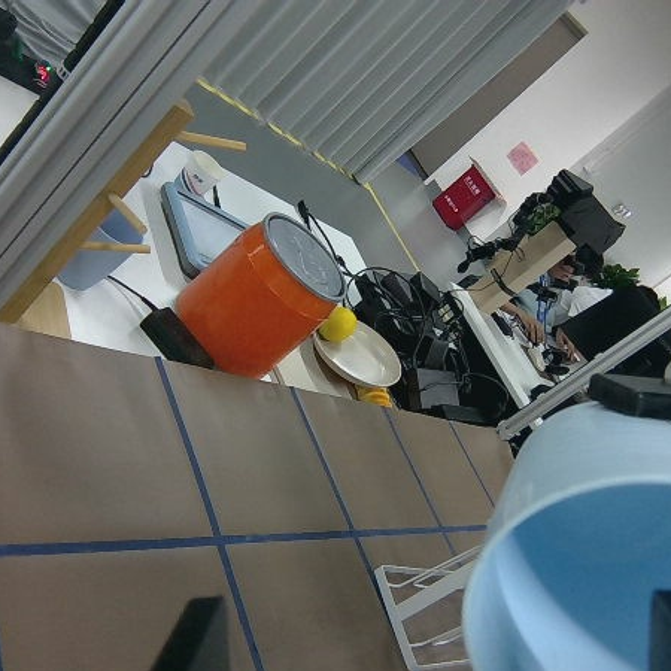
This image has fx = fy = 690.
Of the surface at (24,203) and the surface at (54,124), the surface at (24,203) is lower.
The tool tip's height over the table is 0.415 m.
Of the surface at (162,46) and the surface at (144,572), the surface at (144,572) is lower.
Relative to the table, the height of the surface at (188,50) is 0.346 m.
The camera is 0.499 m above the table.
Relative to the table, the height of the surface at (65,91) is 0.262 m.
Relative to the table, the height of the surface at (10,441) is 0.000 m.
